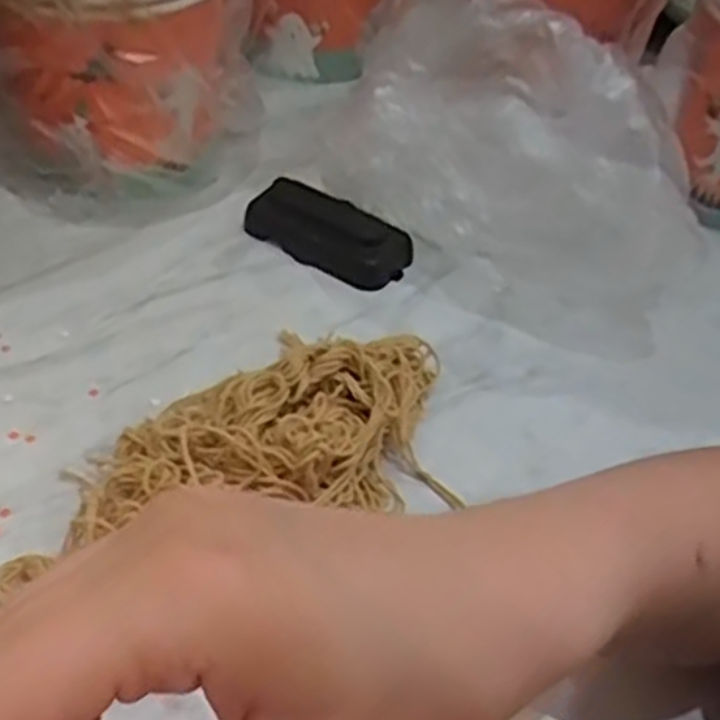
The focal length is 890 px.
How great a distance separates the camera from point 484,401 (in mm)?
487

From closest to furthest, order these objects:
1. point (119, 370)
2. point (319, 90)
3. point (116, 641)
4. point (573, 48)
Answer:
point (116, 641)
point (119, 370)
point (573, 48)
point (319, 90)

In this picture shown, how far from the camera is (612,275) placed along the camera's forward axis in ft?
1.69

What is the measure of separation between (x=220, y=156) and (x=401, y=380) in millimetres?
263

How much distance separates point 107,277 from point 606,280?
295mm

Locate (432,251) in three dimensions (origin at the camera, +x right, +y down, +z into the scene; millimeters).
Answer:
(45, -67, 557)

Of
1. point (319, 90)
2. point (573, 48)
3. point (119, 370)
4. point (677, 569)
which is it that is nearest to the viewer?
point (677, 569)

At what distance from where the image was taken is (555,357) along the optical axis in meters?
0.53

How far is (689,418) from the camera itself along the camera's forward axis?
494 mm

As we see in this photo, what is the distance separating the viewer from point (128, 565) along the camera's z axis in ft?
0.51

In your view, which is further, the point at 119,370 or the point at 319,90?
the point at 319,90

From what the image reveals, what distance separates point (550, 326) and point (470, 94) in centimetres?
14.6

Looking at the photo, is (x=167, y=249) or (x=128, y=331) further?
(x=167, y=249)

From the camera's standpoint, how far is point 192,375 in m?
0.48

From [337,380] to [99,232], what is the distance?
0.23m

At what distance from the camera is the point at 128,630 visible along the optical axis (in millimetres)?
148

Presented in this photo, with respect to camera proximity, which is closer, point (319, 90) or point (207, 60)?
point (207, 60)

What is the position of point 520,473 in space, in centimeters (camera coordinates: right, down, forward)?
(8.4, 6.0, 46.6)

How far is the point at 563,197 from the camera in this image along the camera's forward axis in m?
0.52

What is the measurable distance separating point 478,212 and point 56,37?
0.26 meters

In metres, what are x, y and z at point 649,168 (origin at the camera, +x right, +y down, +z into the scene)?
(0.161, -0.106, 0.504)

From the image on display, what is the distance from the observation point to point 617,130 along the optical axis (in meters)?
0.52

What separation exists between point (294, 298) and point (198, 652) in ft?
1.31
